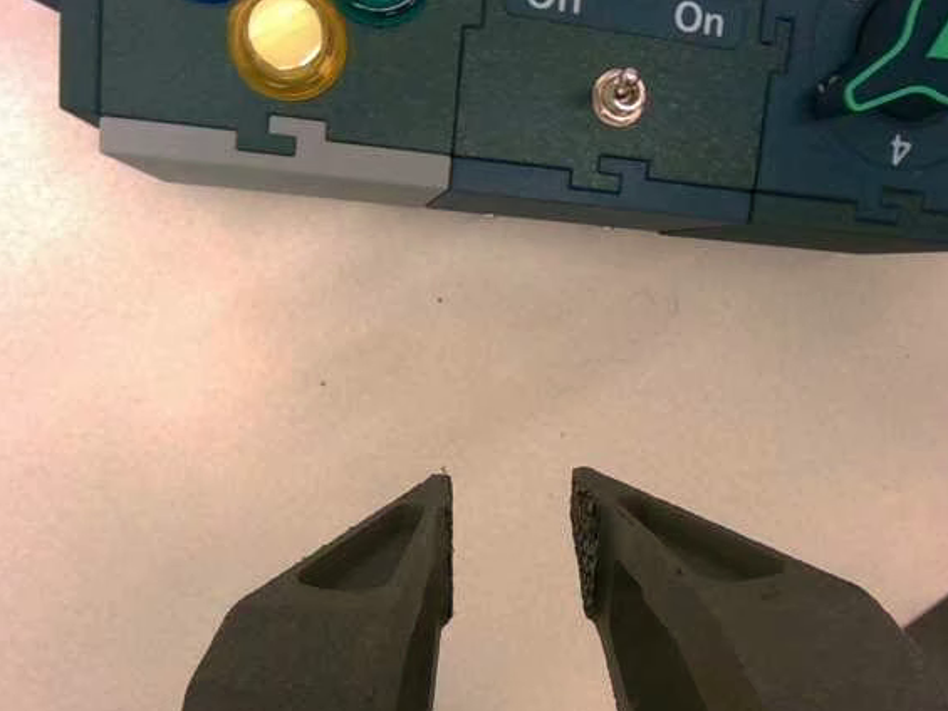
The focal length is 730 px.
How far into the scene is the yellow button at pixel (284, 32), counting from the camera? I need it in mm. 200 mm
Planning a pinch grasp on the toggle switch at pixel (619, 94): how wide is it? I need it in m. 0.018 m
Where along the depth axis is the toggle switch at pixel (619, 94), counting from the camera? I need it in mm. 225 mm
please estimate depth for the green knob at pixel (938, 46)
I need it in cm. 21.9 cm
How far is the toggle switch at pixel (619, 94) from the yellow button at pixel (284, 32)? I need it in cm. 10.1 cm
